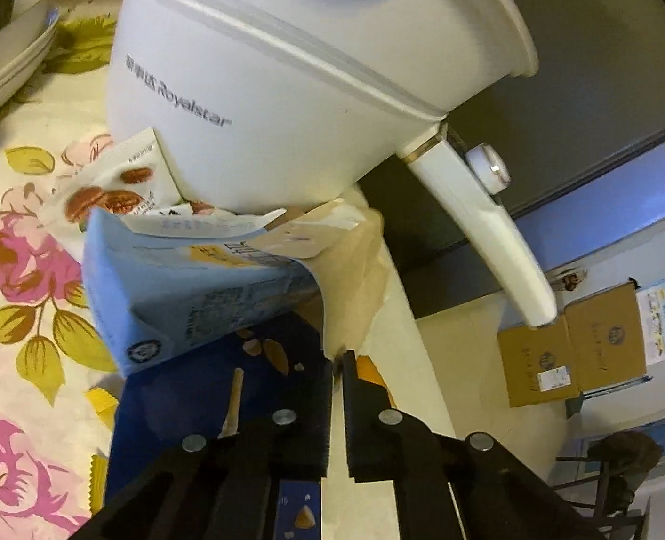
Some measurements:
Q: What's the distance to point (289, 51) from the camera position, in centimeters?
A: Around 7.4 centimeters.
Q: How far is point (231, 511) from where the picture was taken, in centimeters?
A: Looks like 4.1 centimeters.
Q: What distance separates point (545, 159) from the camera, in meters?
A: Close to 0.226 meters.
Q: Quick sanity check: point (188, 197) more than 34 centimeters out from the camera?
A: no
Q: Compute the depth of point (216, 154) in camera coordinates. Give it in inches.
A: That's 4.5 inches.
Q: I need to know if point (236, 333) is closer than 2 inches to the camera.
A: no
